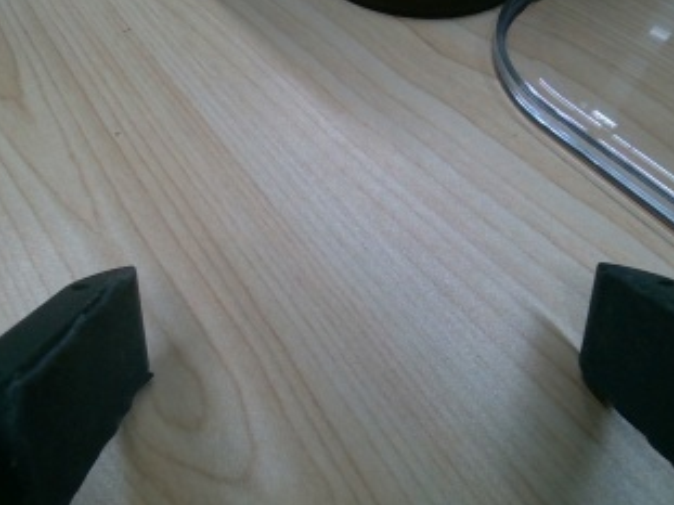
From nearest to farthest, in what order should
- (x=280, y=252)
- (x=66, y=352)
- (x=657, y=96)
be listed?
(x=66, y=352), (x=280, y=252), (x=657, y=96)

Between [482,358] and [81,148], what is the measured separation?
11.1cm

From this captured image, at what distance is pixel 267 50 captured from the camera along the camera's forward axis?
139mm

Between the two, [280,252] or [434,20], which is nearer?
[280,252]

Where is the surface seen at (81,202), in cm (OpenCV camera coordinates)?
(-6.3, -1.2, 11.3)

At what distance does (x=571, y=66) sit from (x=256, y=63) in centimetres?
9.1

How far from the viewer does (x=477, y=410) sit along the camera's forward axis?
94 mm

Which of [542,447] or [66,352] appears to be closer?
[66,352]

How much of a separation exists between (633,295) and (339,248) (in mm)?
58

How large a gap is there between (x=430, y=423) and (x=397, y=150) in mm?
67

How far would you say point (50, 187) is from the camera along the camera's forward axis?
11.5cm

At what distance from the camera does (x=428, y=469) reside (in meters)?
0.089

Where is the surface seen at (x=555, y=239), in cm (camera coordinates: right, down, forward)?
(5.1, -0.3, 11.2)

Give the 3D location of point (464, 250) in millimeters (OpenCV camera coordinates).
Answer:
(29, -1, 110)

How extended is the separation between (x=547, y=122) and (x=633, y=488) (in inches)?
3.46

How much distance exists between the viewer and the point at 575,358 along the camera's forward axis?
3.91 inches

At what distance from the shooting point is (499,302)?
105 mm

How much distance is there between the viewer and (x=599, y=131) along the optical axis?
0.417 feet

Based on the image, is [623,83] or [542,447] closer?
[542,447]

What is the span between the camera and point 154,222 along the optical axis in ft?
0.366

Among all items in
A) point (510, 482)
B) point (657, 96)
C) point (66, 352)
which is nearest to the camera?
point (66, 352)

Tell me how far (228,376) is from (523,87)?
0.110m

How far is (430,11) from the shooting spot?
145mm
